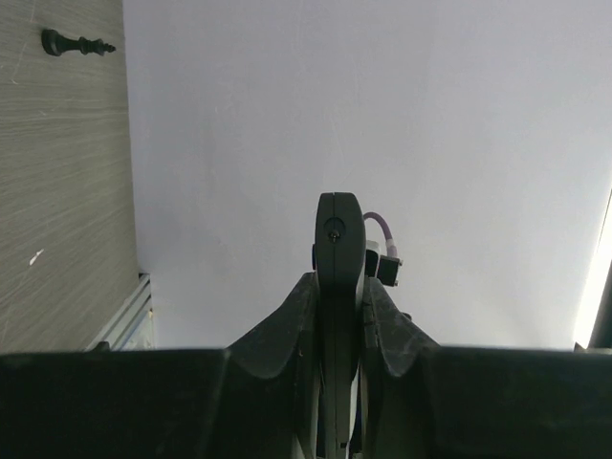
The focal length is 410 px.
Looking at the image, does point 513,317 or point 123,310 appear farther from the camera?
point 513,317

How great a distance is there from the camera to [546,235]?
815mm

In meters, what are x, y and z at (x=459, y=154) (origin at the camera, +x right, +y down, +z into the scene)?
(0.291, -0.142, 0.757)

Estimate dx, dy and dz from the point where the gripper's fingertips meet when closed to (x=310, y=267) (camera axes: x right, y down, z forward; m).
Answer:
(-0.001, 0.055, 0.659)

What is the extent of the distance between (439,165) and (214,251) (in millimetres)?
450

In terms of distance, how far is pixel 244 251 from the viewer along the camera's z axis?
2.590ft

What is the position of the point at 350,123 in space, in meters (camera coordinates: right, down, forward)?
(0.081, -0.188, 0.732)

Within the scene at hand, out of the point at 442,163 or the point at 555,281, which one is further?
the point at 555,281

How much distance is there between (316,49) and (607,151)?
2.000ft

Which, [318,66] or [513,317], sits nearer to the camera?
[318,66]

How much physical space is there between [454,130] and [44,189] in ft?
2.084

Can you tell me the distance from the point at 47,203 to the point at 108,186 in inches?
6.06

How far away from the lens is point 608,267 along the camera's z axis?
218.1 cm

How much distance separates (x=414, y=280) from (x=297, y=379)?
793 mm

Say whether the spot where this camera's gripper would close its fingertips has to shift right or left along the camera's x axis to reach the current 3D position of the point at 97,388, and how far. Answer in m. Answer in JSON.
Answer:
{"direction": "left", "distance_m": 0.028}

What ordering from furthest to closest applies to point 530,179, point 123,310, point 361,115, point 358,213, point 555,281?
point 555,281, point 530,179, point 361,115, point 123,310, point 358,213

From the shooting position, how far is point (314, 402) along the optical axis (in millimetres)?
105

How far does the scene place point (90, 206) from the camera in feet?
1.835

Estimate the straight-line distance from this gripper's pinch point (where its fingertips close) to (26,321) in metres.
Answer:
0.405

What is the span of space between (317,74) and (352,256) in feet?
2.150

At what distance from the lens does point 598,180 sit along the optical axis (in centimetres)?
78.7

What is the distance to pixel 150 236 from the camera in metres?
0.765

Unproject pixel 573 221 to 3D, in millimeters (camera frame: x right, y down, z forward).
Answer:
(559, -17, 809)

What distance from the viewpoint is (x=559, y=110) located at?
0.741 meters

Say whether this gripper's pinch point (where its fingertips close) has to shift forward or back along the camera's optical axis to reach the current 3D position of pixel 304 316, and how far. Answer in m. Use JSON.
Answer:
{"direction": "back", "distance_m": 0.049}

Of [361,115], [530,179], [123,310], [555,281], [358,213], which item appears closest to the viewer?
[358,213]

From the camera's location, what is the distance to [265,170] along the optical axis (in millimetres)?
747
